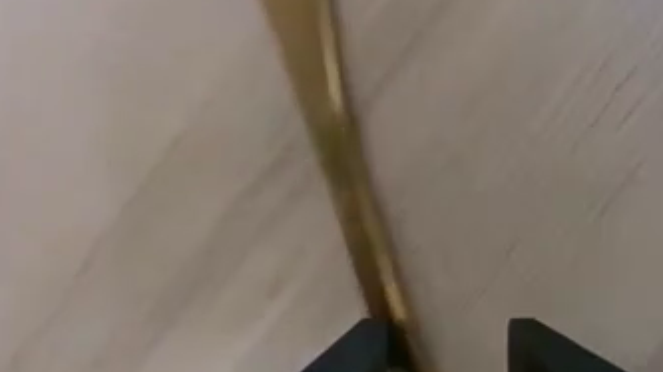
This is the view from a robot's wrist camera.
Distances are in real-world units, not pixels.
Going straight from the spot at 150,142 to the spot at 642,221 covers 81 millimetres.
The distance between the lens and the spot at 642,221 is 99 millimetres.
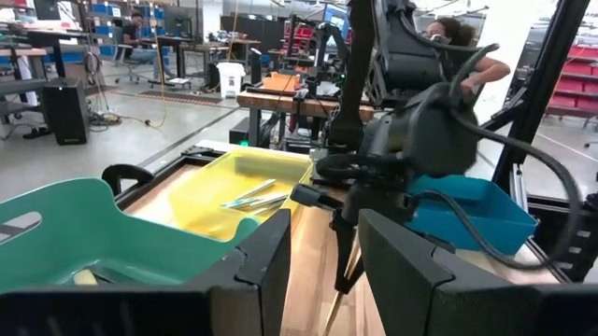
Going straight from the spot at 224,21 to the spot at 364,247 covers 5577 millimetres.
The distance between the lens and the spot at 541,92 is 573 millimetres.
